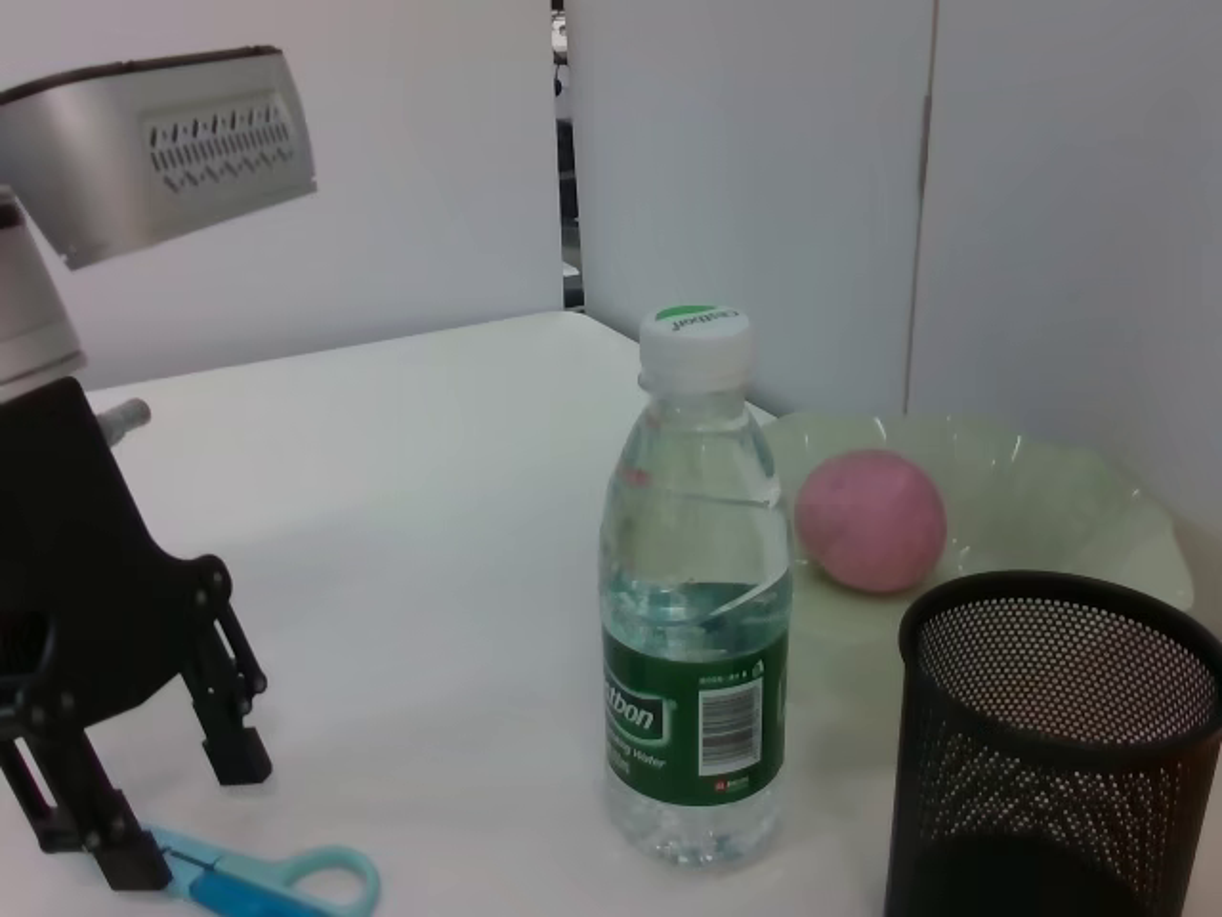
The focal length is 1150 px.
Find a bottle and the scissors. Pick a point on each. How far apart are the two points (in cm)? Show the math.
Bottle: at (694, 545), depth ≈ 33.4 cm
Scissors: at (231, 883), depth ≈ 37.1 cm
Gap in the image plane ≈ 18.2 cm
Depth gap = 37.1 − 33.4 = 3.7 cm
Distance = √(gap in the image plane² + depth gap²) = √(18.2² + 3.7²) = 18.6 cm
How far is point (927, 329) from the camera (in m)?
0.602
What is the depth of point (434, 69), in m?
0.844
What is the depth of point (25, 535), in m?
0.312
